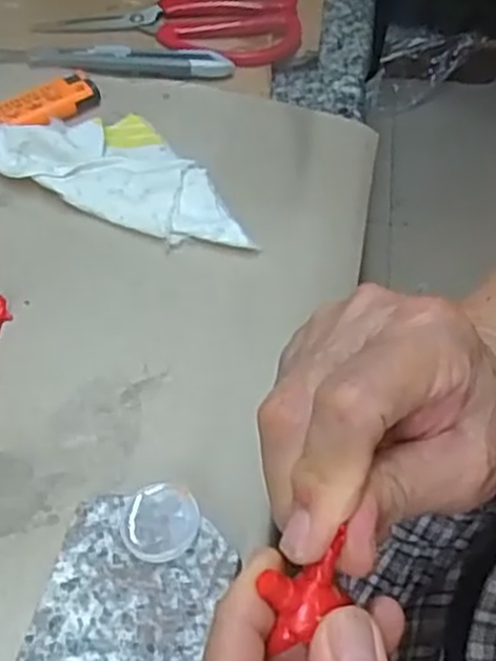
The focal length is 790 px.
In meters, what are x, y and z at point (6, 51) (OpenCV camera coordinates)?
(-0.144, -0.167, 0.455)

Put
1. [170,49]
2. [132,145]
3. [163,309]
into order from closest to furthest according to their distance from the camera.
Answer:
[163,309] → [132,145] → [170,49]

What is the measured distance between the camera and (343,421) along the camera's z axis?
203mm

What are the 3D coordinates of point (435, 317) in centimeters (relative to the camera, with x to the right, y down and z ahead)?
(5.3, -0.4, 22.6)

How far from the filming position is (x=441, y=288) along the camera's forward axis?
1.377m

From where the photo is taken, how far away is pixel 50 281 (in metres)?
0.365

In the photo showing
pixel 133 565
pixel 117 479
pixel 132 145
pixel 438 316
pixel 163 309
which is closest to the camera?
pixel 438 316

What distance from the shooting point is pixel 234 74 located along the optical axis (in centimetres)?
45.7

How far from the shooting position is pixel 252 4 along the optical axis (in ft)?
1.630

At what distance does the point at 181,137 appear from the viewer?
426 mm

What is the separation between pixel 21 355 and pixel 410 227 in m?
1.174

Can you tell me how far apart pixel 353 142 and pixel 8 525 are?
27.0cm

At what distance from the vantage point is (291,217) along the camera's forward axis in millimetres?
398

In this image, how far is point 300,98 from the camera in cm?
46.7

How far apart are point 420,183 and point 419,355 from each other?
53.20 inches

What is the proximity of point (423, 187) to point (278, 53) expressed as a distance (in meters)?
1.084

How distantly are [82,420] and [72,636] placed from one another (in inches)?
3.53

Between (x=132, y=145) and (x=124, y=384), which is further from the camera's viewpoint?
(x=132, y=145)

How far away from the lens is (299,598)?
211 mm

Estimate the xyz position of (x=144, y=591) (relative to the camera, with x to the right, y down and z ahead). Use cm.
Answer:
(-3.4, 8.5, 26.7)

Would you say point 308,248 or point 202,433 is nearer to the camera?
point 202,433

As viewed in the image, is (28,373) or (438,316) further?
(28,373)

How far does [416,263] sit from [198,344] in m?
1.092
